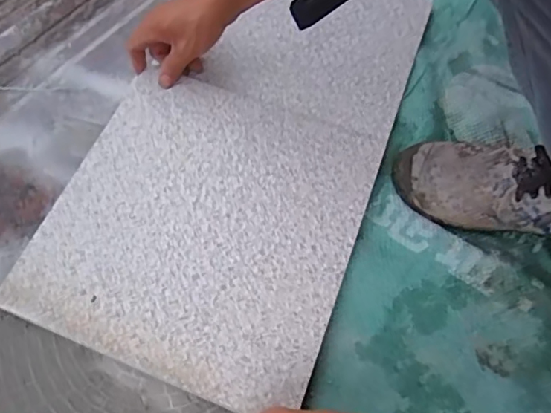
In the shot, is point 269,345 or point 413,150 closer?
point 269,345

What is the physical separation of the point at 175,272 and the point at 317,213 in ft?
0.540

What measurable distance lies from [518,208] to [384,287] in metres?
0.155

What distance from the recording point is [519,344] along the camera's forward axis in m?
0.531

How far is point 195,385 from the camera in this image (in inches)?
17.94

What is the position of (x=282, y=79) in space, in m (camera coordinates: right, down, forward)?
(0.007, -0.160, 0.658)

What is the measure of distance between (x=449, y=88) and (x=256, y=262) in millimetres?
363

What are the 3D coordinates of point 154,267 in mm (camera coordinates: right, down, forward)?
(-122, 61, 509)

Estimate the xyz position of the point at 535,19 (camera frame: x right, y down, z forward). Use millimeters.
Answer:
(139, -101, 295)

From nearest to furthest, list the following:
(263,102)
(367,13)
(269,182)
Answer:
(269,182)
(263,102)
(367,13)

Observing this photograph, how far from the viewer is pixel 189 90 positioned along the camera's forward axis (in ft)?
2.058

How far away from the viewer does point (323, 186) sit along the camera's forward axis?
0.577m

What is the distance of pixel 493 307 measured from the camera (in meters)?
0.546

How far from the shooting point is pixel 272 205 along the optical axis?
55.8cm

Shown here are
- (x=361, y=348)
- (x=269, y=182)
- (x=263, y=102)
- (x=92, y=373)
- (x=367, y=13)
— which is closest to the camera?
(x=92, y=373)

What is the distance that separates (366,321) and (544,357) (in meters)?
0.173

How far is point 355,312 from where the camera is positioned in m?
0.529

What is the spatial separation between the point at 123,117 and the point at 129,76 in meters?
0.093

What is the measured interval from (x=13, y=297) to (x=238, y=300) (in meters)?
0.217

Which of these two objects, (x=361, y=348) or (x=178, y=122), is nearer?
(x=361, y=348)

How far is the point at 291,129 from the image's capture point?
0.613 metres

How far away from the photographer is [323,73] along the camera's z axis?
0.670 metres

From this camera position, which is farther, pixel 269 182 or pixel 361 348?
pixel 269 182
